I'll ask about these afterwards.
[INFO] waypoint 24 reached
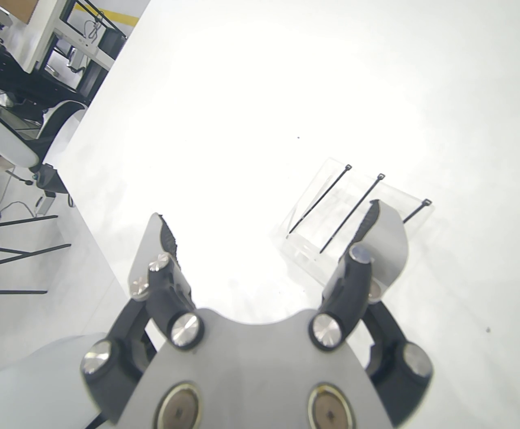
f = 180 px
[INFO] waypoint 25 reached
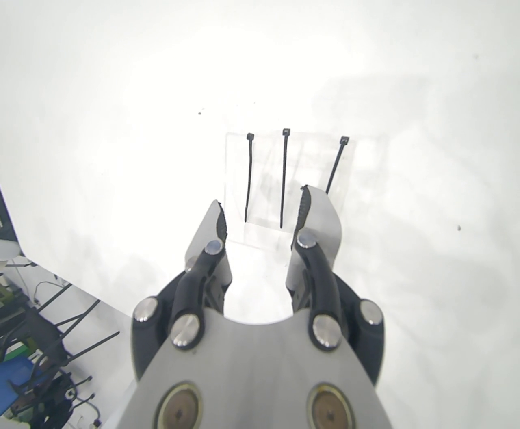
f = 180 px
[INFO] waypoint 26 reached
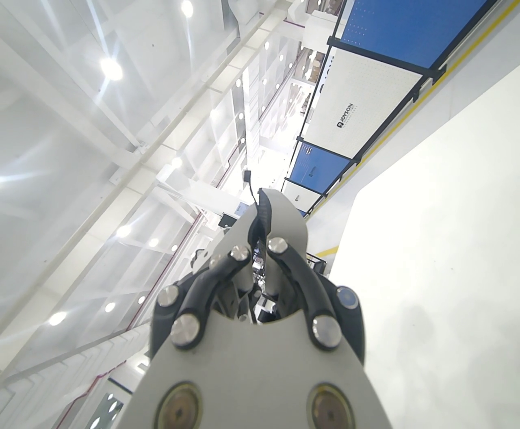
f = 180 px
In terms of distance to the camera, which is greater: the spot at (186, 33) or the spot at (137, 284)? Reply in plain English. In terms of distance to the camera, between the spot at (186, 33) and the spot at (137, 284) the larger belongs to the spot at (137, 284).
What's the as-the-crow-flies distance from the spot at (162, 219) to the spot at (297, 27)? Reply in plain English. The vector from the spot at (162, 219) to the spot at (297, 27) has a length of 592.4cm.
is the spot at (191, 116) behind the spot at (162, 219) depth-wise no
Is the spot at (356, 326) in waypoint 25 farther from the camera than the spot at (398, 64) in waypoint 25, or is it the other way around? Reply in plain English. Looking at the spot at (356, 326) in waypoint 25 and the spot at (398, 64) in waypoint 25, the one further back is the spot at (398, 64) in waypoint 25.
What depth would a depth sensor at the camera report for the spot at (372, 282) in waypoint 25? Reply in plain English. The estimated depth of the spot at (372, 282) in waypoint 25 from the camera is 16.2cm.
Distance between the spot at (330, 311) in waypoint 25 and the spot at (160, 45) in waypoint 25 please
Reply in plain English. The distance separating the spot at (330, 311) in waypoint 25 and the spot at (160, 45) in waypoint 25 is roughly 25.9cm.
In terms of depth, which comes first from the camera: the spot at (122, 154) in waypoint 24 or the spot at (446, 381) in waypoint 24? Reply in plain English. Of the spot at (122, 154) in waypoint 24 and the spot at (446, 381) in waypoint 24, the one in front from the camera's view is the spot at (446, 381) in waypoint 24.
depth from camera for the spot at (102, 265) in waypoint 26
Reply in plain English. The spot at (102, 265) in waypoint 26 lies at roughly 319.6cm from the camera.
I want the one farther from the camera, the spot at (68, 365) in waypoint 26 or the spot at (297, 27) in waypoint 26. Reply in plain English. Given the spot at (68, 365) in waypoint 26 and the spot at (297, 27) in waypoint 26, the farther one from the lens is the spot at (297, 27) in waypoint 26.
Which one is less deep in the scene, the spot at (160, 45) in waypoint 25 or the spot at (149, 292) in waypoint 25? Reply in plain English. Of the spot at (160, 45) in waypoint 25 and the spot at (149, 292) in waypoint 25, the lower depth value goes to the spot at (160, 45) in waypoint 25.
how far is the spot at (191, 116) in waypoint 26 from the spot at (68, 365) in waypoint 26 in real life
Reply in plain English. Going straight from the spot at (68, 365) in waypoint 26 to the spot at (191, 116) in waypoint 26 covers 490.6cm.
